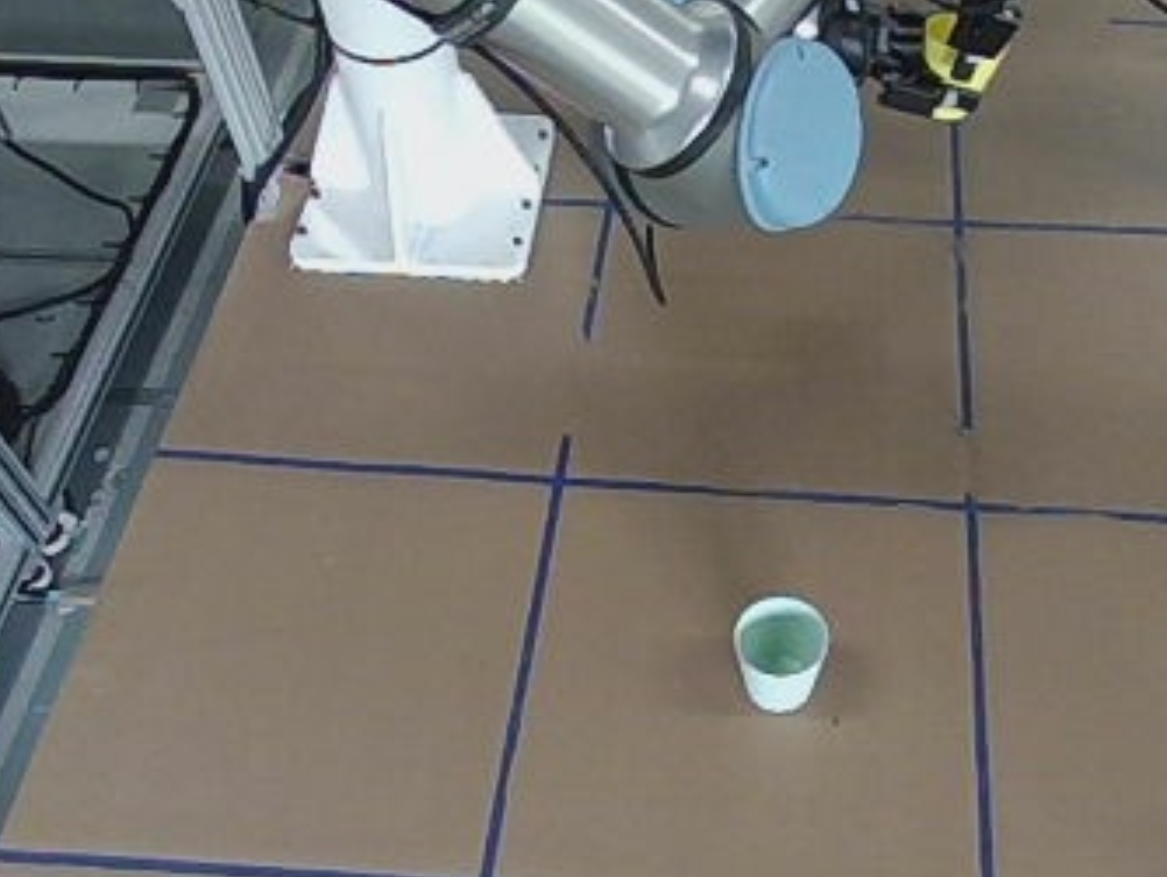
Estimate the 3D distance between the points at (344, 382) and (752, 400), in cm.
41.9
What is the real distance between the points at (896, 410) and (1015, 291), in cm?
21.8
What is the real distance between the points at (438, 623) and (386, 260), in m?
0.470
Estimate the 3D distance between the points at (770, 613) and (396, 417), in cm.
45.6
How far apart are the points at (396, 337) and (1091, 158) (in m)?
0.829
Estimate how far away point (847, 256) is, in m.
1.432
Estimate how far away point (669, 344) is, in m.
1.355
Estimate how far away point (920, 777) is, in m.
1.075
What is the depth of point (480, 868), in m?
1.032
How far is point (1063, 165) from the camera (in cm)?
152.5
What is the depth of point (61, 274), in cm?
243.9
